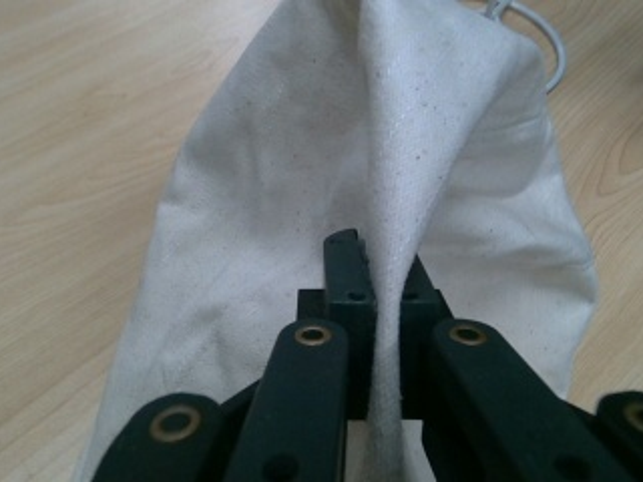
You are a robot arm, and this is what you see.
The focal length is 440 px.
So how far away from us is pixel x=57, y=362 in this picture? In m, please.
Its depth is about 0.216 m.
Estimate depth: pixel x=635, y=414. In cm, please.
Roughly 5.6 cm from the viewpoint.
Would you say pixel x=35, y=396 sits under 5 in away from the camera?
No.
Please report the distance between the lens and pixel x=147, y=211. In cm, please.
26.1 cm from the camera.
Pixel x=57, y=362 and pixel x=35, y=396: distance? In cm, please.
Just about 1.8 cm.
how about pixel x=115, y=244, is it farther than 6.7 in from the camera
Yes.
